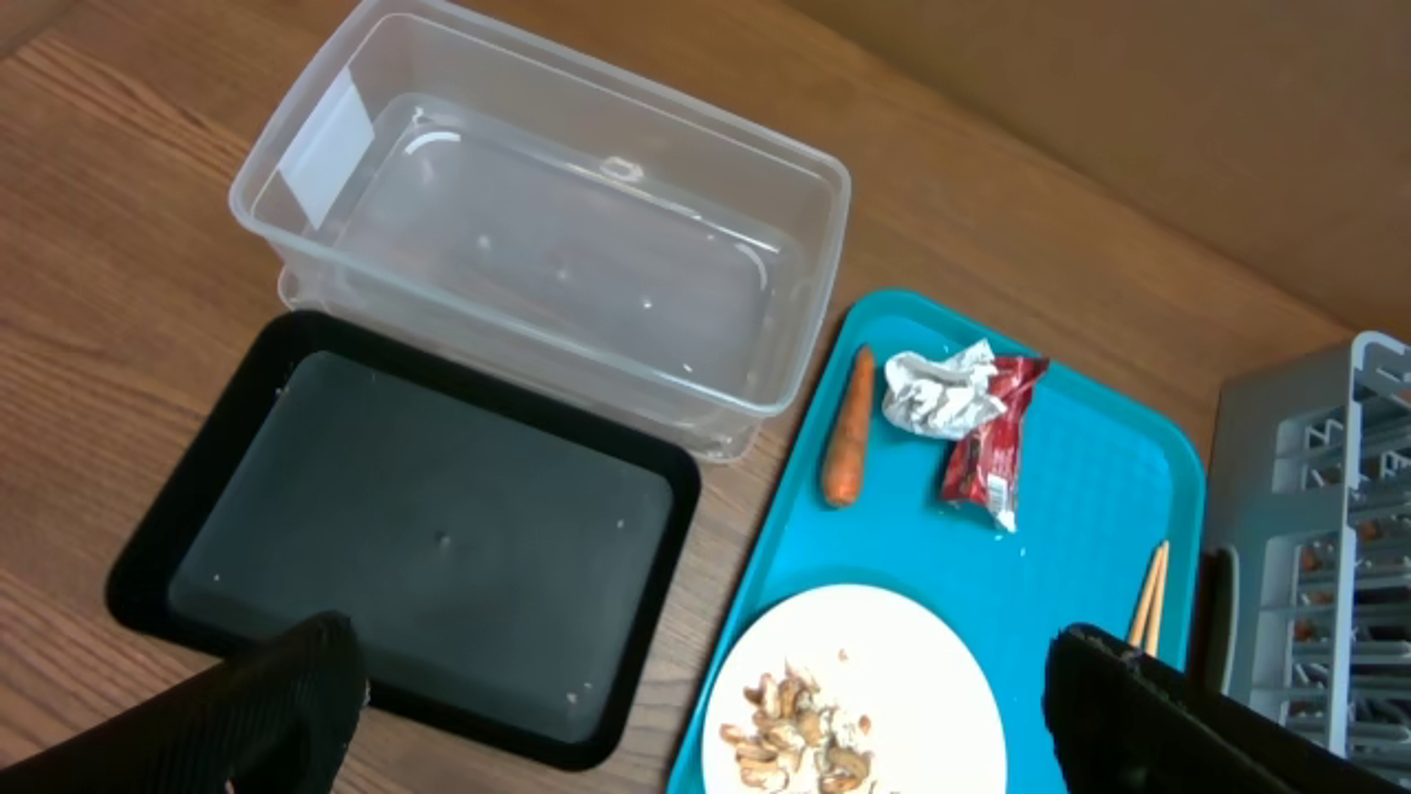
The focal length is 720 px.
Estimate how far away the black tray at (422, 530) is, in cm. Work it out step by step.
True size ≈ 27.5 cm
Opposite edges: (183, 458), (658, 613)
Size in the image = √((658 − 183)² + (613 − 458)²) = 500 px
Depth = focal length × true size / size in the image = 720 × 27.5 / 500 = 39.6 cm
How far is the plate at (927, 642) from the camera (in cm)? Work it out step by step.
True size ≈ 17.7 cm
Opposite edges: (713, 689), (991, 689)
Size in the image = 991 − 713 = 278 px
Depth = focal length × true size / size in the image = 720 × 17.7 / 278 = 45.8 cm
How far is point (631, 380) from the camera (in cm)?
41.4
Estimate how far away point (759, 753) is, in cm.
41.6
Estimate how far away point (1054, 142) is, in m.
0.636
